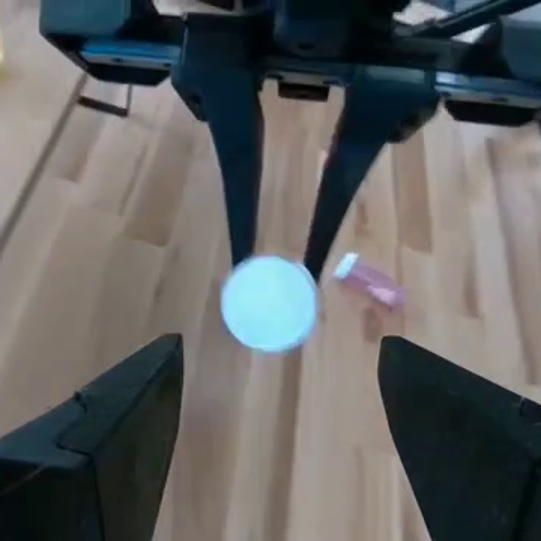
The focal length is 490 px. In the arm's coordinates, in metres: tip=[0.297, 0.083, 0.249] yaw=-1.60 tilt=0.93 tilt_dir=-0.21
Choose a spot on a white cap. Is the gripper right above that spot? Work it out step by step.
White cap: at (268, 302)
Where the gripper would land: (171, 505)
Offset right in the image ~ -0.002 m
Offset up in the image ~ 0.022 m
Image right, in the arm's axes = (cos(yaw), sin(yaw)) = (cos(-1.60), sin(-1.60)) = (-0.029, -1.000)
Image up, in the arm's axes = (-sin(yaw), cos(yaw)) = (1.000, -0.029)
Move = offset right * image right + offset up * image up = -0.002 * (-0.029, -1.000) + 0.022 * (1.000, -0.029) = (0.022, 0.001) m
Goal = tip + move = (0.297, 0.083) + (0.022, 0.001) = (0.319, 0.084) m
Length of the move = sqrt(0.022**2 + 0.001**2) = 0.022 m
Lined up (within 0.02 m)? 0.022 >= 0.02, so no
